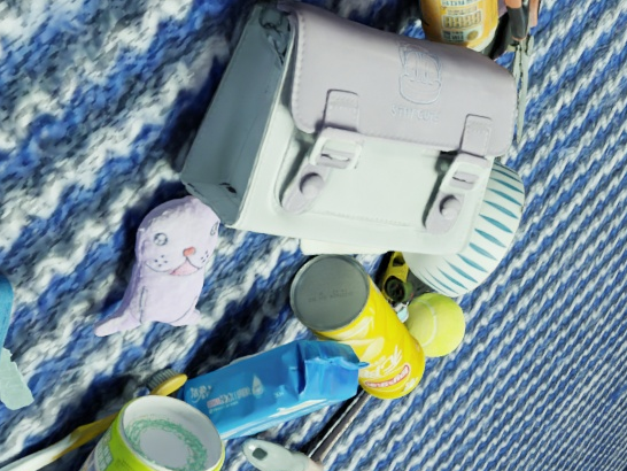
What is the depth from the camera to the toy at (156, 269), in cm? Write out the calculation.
Opposite edges: (190, 195), (132, 329)
Actual span across the line of sight ≈ 9.6 cm
Apparent span = √((190 − 132)² + (329 − 195)²) = 146 px
Focal length ≈ 1050 px
Distance from the camera = focal length × actual span ÷ apparent span = 1050 × 9.6 ÷ 146 = 69.0 cm
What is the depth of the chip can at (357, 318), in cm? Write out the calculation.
Opposite edges: (303, 264), (416, 386)
Actual span across the line of sight ≈ 15.0 cm
Apparent span = √((416 − 303)² + (386 − 264)²) = 166 px
Distance from the camera = focal length × actual span ÷ apparent span = 1050 × 15.0 ÷ 166 = 94.9 cm
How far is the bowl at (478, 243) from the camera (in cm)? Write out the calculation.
Opposite edges: (422, 284), (523, 184)
Actual span across the line of sight ≈ 11.3 cm
Apparent span = √((523 − 422)² + (284 − 184)²) = 142 px
Distance from the camera = focal length × actual span ÷ apparent span = 1050 × 11.3 ÷ 142 = 83.6 cm
